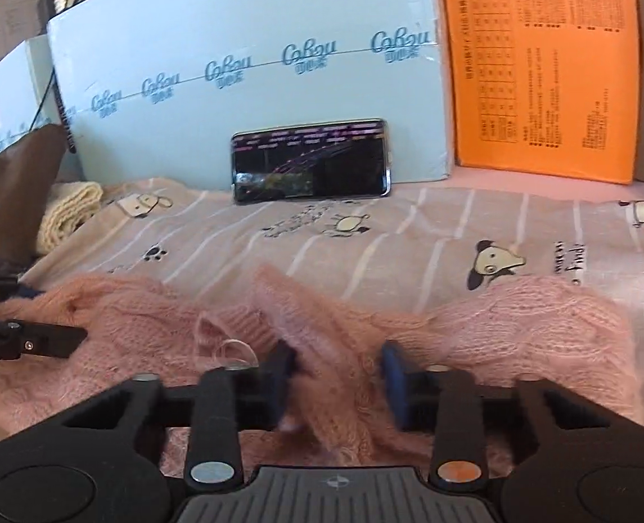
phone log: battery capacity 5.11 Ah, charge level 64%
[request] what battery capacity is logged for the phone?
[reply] 5.11 Ah
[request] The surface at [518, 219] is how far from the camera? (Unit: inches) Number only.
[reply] 11.5
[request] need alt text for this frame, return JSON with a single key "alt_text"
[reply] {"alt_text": "Gripper view of a pink knitted item on a printed cloth, with a phone leaning against a light blue box and an orange box to the right"}
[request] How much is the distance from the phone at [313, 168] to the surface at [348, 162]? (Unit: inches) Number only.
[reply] 1.4
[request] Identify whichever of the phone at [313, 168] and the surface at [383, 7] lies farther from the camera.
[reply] phone at [313, 168]
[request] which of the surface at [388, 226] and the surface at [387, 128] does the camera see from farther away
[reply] surface at [387, 128]
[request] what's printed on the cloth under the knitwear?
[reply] It has whitish stripes with small cartoon animals, including a dog with dark ears, and some lettering.
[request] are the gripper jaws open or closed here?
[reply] Open, with a gap between them
